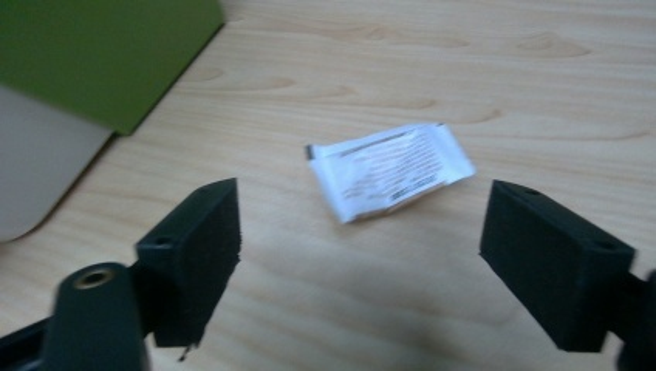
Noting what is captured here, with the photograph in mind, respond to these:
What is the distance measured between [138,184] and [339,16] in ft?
0.577

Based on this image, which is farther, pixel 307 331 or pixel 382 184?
pixel 382 184

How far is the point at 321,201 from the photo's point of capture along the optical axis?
0.154m

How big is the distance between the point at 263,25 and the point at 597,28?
0.217 metres

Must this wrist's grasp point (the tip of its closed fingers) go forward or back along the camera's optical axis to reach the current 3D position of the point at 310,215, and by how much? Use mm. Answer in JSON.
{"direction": "forward", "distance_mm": 38}

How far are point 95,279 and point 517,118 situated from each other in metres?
0.185

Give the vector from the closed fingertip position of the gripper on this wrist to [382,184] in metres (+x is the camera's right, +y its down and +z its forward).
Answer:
(0.015, -0.007, 0.035)

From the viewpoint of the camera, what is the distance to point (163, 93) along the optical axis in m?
0.207

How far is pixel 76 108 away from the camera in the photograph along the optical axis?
16.0cm

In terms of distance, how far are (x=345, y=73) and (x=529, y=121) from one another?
10.4 centimetres

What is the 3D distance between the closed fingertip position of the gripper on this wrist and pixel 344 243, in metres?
0.034

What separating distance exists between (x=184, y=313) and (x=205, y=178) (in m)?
0.110

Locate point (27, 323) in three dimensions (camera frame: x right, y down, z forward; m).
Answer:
(-0.120, 0.055, 0.133)

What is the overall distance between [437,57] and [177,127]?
159 millimetres

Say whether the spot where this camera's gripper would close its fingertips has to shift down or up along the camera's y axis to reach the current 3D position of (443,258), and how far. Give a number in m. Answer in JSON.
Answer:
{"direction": "down", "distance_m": 0.023}

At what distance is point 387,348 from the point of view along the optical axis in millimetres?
118

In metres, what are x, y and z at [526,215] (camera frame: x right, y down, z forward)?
(0.047, 0.007, 0.079)

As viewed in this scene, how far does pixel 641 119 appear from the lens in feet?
0.532

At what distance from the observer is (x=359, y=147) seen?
0.518 ft

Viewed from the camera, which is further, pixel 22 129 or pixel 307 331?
pixel 22 129

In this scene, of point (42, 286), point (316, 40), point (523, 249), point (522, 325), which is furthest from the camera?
point (316, 40)

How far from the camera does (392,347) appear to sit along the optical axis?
11.8 cm

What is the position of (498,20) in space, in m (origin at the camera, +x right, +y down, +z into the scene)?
(0.112, -0.108, 0.219)

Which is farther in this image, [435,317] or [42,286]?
[42,286]

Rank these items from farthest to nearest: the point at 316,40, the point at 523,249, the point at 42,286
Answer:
the point at 316,40 > the point at 42,286 > the point at 523,249

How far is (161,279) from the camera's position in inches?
2.56

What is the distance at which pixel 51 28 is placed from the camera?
0.466ft
